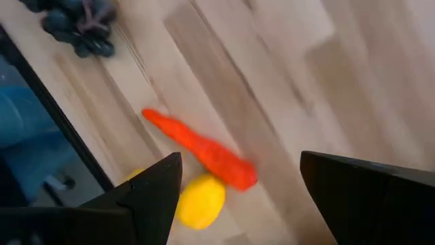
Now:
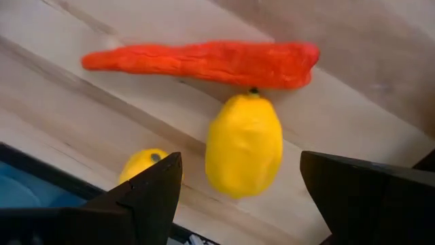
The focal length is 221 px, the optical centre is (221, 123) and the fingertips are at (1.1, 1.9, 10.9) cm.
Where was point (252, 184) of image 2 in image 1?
[193, 224]
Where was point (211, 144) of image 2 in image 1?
[185, 192]
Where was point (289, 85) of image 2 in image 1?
[237, 188]
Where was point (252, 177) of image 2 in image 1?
[196, 221]
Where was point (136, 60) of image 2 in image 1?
[172, 130]
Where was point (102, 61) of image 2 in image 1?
[154, 118]
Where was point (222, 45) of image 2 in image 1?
[216, 149]
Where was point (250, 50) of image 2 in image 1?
[227, 160]
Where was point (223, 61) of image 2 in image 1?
[212, 158]
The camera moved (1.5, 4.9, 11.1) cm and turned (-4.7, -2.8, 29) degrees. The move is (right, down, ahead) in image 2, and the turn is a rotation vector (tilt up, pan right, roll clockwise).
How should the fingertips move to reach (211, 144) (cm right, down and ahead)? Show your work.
In image 1: (185, 192)
Lens distortion: small
With the camera's turn undone = (185, 192) rotated by (4.7, 2.8, -29) degrees = (229, 179)
Disparity in y = 179 − 144 = 35 px
Pixels from centre = 179 − 123 = 56 px
Depth = (focal length × move down − pixels from centre × move ahead) / disparity = (221 × 4.9 − 56 × 11.1) / 35 = (1082.9 − 621.6) / 35 = 461.3 / 35 = 13.2 cm
Right of the camera = (x − centre x) × depth / focal length = (211 − 221) × 13.2 / 221 = -0.6 cm
Down from the camera = (y − centre y) × depth / focal length = (144 − 123) × 13.2 / 221 = 1.3 cm
Offset = (right, down, depth) − fingertips = (-0.6, 1.3, 13.2) − (1.1, 1.9, 10.9) = (-1.7, -0.6, 2.3) cm
Between the fingers? no
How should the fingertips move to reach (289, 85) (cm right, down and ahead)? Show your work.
In image 1: (237, 188)
Lens distortion: small
With the camera's turn undone = (237, 188) rotated by (4.7, 2.8, -29) degrees = (272, 152)
Disparity in y = 152 − 85 = 67 px
Pixels from centre = 152 − 123 = 29 px
Depth = (focal length × move down − pixels from centre × move ahead) / disparity = (221 × 4.9 − 29 × 11.1) / 67 = (1082.9 − 321.9) / 67 = 761 / 67 = 11.4 cm
Right of the camera = (x − centre x) × depth / focal length = (289 − 221) × 11.4 / 221 = 3.5 cm
Down from the camera = (y − centre y) × depth / focal length = (85 − 123) × 11.4 / 221 = -2.0 cm
Offset = (right, down, depth) − fingertips = (3.5, -2.0, 11.4) − (1.1, 1.9, 10.9) = (2.4, -3.9, 0.5) cm
Between the fingers? no
